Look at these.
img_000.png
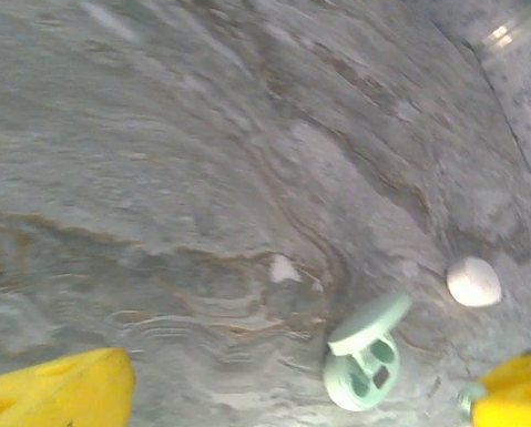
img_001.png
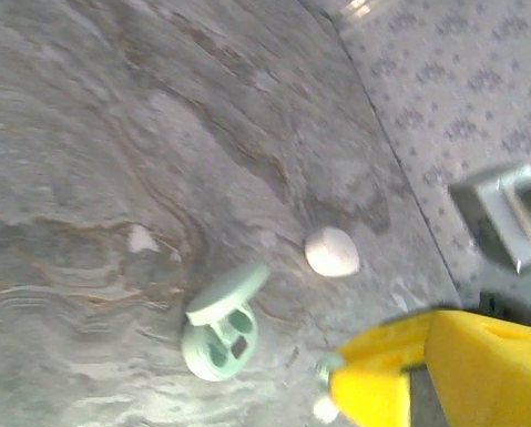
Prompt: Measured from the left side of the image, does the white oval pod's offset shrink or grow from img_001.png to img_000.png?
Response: Grow.

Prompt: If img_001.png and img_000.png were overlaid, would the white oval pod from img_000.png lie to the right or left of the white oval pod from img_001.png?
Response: Right.

